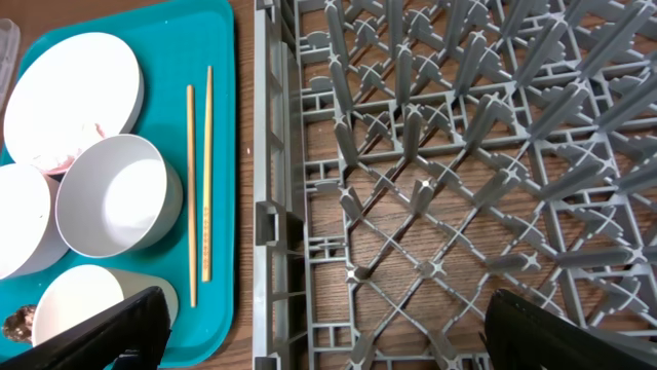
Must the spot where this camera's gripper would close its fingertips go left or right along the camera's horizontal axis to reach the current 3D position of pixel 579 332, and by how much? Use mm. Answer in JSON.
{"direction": "right", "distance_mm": 52}

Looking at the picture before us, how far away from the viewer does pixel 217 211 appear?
13.20 inches

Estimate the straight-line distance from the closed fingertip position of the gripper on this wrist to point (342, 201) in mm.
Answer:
136

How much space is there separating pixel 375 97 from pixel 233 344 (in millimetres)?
269

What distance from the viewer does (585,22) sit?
0.315 meters

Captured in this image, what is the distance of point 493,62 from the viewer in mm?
298

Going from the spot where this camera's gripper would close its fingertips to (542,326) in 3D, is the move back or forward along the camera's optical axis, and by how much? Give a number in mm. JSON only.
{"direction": "back", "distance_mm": 23}

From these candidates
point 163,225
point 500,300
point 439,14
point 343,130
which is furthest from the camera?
point 439,14

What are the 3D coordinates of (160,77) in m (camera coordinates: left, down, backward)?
(0.199, -0.128, -0.399)

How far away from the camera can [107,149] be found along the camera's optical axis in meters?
0.340

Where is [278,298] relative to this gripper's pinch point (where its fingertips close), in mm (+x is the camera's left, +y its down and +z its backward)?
(31, 41, -126)

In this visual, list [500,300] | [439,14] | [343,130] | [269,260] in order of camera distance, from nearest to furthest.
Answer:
[500,300] → [269,260] → [343,130] → [439,14]

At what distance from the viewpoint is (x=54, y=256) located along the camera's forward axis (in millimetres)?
342

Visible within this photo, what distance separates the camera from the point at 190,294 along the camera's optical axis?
31.6 cm

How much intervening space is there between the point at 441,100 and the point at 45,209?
432 mm

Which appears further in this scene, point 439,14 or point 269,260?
point 439,14

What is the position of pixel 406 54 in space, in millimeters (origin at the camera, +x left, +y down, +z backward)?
(-59, -94, -242)

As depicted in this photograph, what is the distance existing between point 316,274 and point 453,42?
0.250 meters

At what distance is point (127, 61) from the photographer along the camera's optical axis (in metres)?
0.396

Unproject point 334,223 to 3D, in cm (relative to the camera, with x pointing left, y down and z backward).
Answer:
(-0.8, 3.6, -30.6)

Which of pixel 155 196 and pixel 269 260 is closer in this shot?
pixel 269 260

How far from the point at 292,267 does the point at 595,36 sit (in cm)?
33.3

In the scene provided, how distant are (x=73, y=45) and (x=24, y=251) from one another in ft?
0.840

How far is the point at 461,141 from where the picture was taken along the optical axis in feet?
0.958

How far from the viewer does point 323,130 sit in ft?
1.111

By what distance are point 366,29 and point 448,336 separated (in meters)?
0.287

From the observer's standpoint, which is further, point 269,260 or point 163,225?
point 163,225
